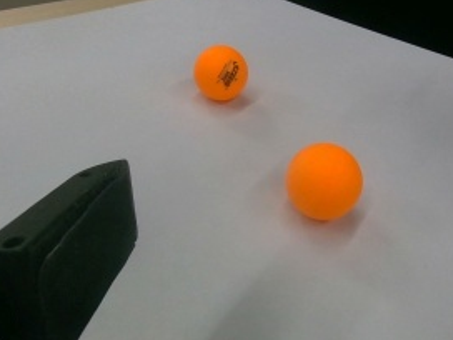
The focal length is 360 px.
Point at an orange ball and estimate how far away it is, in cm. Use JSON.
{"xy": [323, 179], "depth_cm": 17.3}
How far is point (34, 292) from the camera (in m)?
0.055
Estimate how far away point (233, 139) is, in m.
0.243
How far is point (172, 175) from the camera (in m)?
0.210
